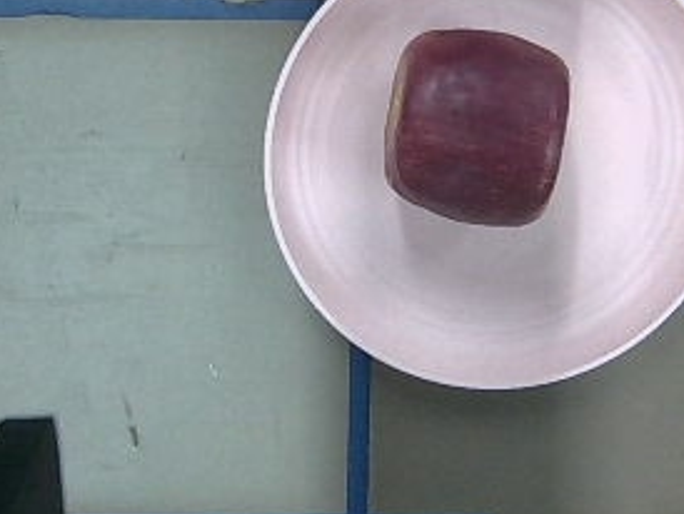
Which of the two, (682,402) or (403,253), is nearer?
(403,253)

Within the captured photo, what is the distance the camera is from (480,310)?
20.10 inches

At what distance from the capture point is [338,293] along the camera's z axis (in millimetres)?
497

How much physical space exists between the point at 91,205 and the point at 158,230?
3.1 centimetres

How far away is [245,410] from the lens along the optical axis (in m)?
0.529

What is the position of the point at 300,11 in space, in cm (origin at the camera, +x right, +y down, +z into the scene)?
(-1.7, -10.3, 48.1)

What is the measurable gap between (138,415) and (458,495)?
5.90 inches

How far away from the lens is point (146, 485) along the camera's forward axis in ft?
1.761

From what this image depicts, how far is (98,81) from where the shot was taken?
1.592 feet

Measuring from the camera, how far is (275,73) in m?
0.488

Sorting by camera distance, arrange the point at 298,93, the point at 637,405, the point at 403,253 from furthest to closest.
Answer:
the point at 637,405
the point at 403,253
the point at 298,93

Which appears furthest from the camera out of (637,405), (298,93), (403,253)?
(637,405)

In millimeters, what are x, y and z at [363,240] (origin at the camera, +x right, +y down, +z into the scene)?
(9, -7, 501)

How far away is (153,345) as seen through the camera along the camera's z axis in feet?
1.703

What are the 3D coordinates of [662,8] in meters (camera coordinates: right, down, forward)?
(0.129, -0.100, 0.465)

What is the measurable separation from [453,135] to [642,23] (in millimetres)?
112

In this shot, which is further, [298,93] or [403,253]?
[403,253]

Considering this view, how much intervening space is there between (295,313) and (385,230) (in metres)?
0.056

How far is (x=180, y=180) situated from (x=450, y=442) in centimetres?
17.0

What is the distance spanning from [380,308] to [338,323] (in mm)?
24

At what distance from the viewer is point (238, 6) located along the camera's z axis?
0.479 m

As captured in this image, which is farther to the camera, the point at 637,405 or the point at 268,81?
the point at 637,405

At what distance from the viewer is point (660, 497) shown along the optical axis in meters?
0.551
